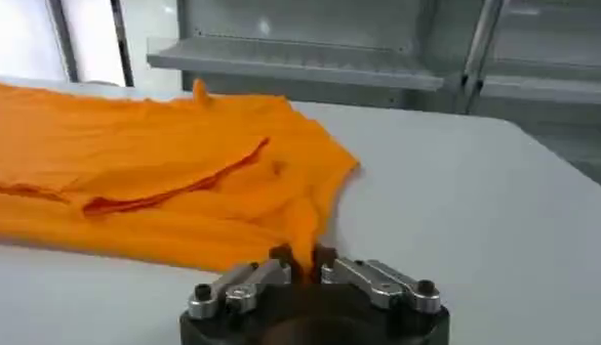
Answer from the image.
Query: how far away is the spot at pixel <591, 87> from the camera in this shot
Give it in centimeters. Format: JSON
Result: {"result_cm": 106.7}
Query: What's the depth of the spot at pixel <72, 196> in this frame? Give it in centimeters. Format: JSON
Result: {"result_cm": 26.2}
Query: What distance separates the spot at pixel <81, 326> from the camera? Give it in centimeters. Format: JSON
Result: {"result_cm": 17.2}
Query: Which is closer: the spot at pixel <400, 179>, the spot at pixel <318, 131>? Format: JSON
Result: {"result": "spot at pixel <400, 179>"}
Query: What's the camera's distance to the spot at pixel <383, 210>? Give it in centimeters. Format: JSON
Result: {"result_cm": 28.9}
